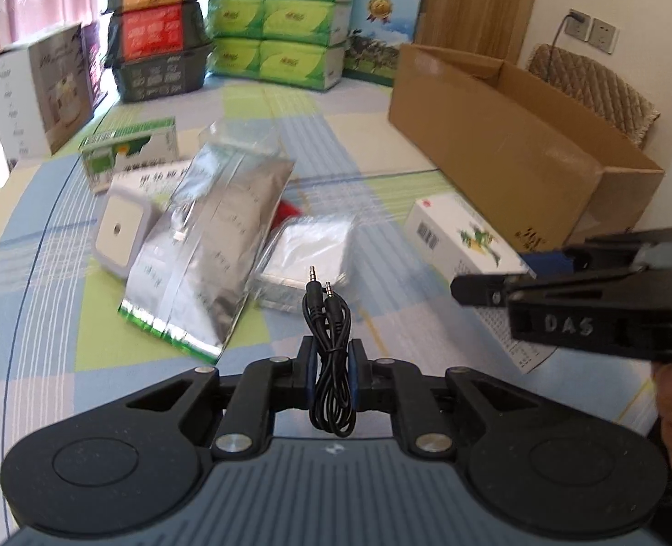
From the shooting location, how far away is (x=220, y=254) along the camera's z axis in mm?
223

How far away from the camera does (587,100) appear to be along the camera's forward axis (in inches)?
24.51

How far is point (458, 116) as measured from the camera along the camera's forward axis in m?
0.336

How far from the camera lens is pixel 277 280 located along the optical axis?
22.6cm

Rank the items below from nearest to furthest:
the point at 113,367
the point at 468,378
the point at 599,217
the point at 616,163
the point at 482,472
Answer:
the point at 482,472, the point at 468,378, the point at 113,367, the point at 599,217, the point at 616,163

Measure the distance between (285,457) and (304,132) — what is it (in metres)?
0.435

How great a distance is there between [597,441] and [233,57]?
705 millimetres

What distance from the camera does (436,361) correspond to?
226mm

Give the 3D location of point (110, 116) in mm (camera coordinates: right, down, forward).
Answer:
(-383, -263, 441)

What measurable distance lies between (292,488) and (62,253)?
32.8cm

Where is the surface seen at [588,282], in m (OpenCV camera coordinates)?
(0.100, 0.005, 0.108)

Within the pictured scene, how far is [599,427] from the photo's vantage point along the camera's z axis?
0.054 metres

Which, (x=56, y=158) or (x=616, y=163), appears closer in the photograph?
(x=616, y=163)

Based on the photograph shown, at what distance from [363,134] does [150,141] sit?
27.8 centimetres

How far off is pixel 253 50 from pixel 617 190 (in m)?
0.600

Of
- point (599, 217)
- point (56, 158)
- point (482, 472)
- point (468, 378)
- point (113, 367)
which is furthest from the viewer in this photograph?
point (56, 158)

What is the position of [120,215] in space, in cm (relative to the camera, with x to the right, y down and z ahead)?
(-16.9, -4.4, 22.8)

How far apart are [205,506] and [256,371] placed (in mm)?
53

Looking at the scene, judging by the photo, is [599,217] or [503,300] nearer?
[503,300]

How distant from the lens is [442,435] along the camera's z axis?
0.063 meters

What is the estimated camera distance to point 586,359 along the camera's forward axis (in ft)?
0.759

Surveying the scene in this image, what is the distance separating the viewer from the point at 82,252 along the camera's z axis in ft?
0.836

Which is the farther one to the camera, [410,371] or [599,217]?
[599,217]
